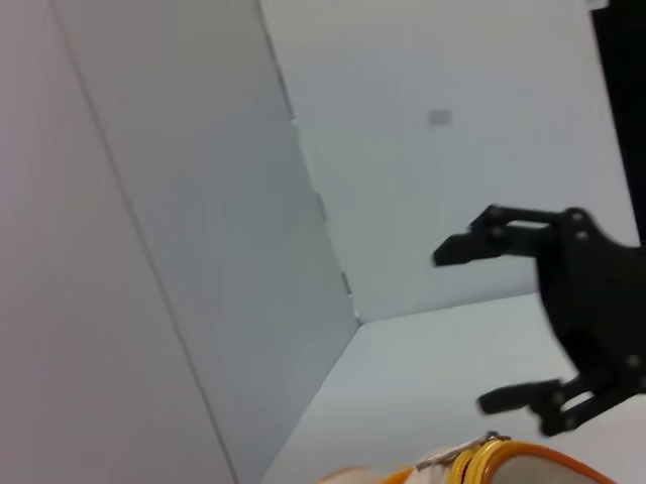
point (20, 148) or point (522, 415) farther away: Point (522, 415)
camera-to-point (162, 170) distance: 60 cm
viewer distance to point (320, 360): 81 cm
